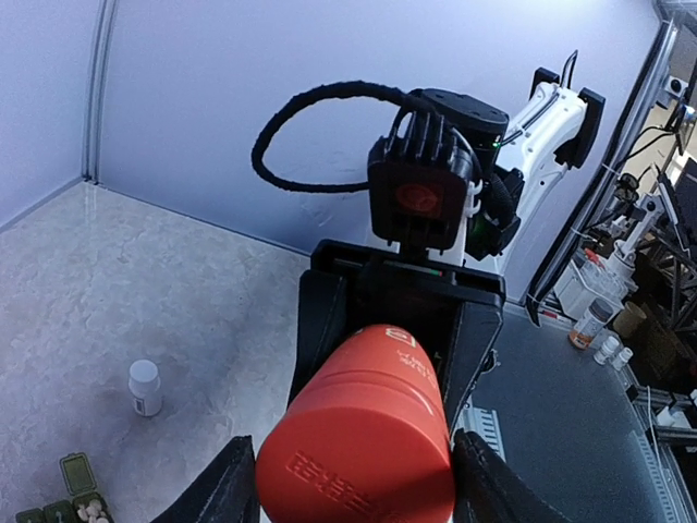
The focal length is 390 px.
Question: Are both of these false from the camera's view: 'the lid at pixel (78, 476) is right of the gripper' and 'the gripper is left of the lid'?
Answer: yes

Question: Which of the small white bottle at pixel (144, 375) or the lid has the larger y coordinate if y increases upward in the image?
Answer: the small white bottle

Question: Which side should I shove the lid from, right or left, so it slides out of the frame across the more distant side edge?
Answer: left

Question: Scanning this photo from top to bottom, which of the lid or the small white bottle at pixel (144, 375) do you reach last?
Answer: the lid

